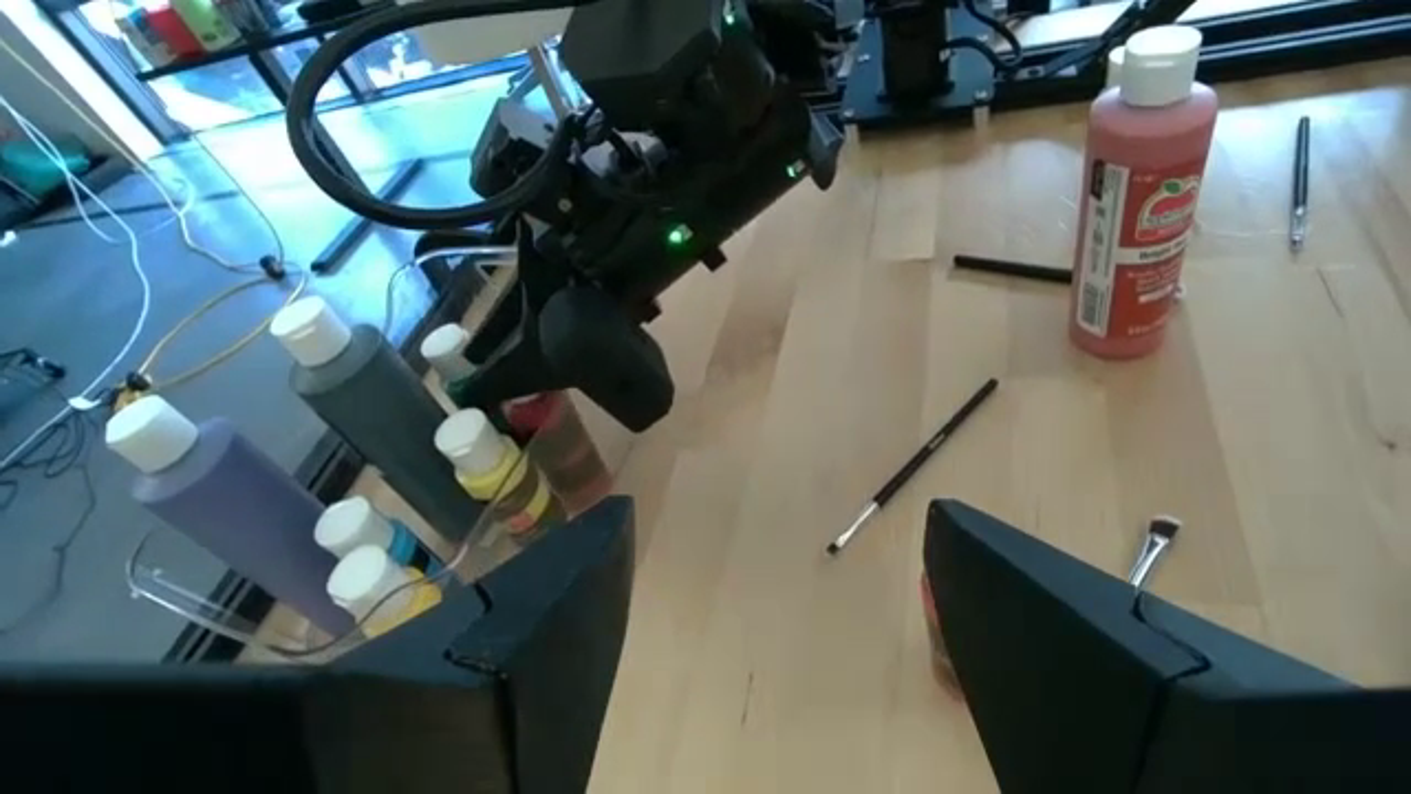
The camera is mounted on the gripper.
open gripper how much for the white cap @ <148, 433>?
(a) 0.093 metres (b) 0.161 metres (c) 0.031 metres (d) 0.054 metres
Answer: (c) 0.031 metres
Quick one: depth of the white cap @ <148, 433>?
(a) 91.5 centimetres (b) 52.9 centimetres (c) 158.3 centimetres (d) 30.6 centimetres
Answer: (d) 30.6 centimetres
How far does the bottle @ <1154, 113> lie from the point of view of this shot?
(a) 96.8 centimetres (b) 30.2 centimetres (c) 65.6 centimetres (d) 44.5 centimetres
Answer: (b) 30.2 centimetres
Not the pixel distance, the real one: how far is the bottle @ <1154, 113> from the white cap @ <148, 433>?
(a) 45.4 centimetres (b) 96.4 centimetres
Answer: (a) 45.4 centimetres
